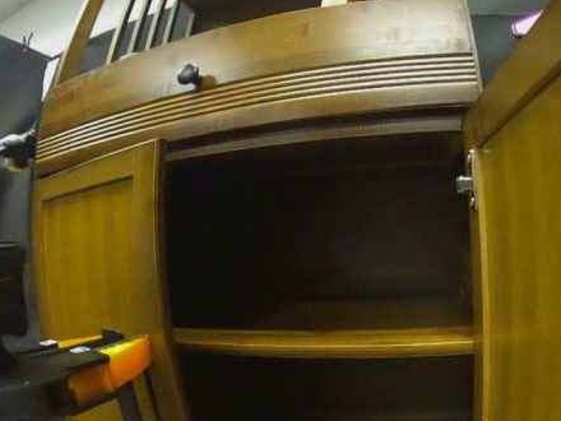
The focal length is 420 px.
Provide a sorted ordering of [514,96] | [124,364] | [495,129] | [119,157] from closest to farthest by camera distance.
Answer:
1. [514,96]
2. [495,129]
3. [124,364]
4. [119,157]

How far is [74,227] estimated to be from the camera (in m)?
0.480

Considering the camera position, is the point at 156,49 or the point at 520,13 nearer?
the point at 156,49

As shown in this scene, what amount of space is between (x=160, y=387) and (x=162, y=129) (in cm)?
32.4

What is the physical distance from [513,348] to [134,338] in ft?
1.156

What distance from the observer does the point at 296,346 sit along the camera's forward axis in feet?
1.332

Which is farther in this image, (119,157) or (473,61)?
(119,157)

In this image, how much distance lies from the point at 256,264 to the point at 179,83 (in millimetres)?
494

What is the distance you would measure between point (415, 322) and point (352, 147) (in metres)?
0.255

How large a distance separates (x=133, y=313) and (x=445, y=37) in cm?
45.7

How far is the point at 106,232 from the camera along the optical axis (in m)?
0.437

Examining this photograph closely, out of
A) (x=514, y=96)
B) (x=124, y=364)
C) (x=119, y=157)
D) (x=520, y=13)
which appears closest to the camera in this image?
(x=514, y=96)

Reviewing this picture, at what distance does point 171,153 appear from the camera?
1.537 ft

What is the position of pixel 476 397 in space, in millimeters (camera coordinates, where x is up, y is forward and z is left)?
(-204, 319, -180)

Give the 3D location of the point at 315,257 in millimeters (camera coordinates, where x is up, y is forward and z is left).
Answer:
(-106, 818, -70)

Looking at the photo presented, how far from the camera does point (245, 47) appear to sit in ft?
1.462

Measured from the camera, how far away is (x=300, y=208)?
0.833m

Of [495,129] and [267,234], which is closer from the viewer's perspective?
[495,129]

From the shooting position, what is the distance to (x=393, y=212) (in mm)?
770

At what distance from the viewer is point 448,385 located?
2.346 ft

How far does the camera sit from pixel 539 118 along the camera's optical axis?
17.4cm

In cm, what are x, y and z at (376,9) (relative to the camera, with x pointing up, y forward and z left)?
(25.7, 39.6, -9.1)

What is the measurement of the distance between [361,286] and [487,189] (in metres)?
0.520
